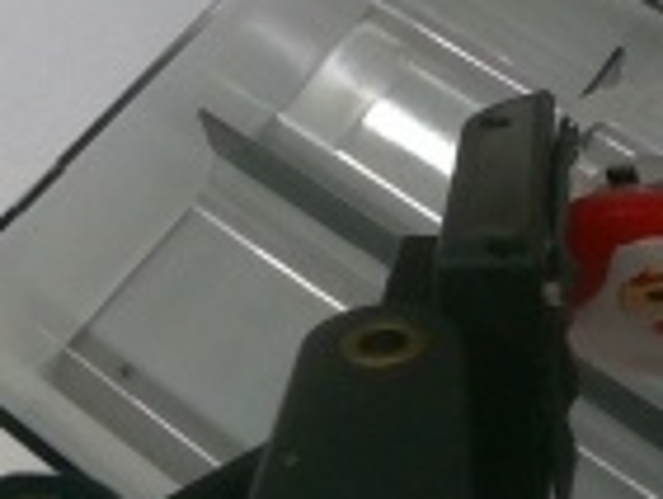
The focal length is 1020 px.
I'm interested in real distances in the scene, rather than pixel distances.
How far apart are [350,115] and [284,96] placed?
0.01m

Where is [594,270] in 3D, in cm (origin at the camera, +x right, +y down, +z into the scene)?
(2.3, 0.2, 8.8)

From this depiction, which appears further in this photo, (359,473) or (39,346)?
(39,346)

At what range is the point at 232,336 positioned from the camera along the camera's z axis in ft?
0.69

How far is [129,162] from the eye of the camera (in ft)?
0.63

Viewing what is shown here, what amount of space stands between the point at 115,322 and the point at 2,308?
0.03m

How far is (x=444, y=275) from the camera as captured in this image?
3.04 inches

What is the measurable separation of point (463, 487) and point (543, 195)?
0.03 meters

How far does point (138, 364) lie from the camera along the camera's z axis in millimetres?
212

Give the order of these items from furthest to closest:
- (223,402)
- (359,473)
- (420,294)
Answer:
(223,402)
(420,294)
(359,473)

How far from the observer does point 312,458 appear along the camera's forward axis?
64mm

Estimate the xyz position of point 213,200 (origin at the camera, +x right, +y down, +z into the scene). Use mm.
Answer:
(-23, -11, 219)

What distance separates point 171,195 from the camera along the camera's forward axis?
211mm

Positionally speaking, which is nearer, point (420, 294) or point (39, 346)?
point (420, 294)

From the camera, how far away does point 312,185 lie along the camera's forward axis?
21.7cm

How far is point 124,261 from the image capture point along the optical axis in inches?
8.43

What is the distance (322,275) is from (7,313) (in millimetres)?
57

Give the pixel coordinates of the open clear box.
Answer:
(134, 275)
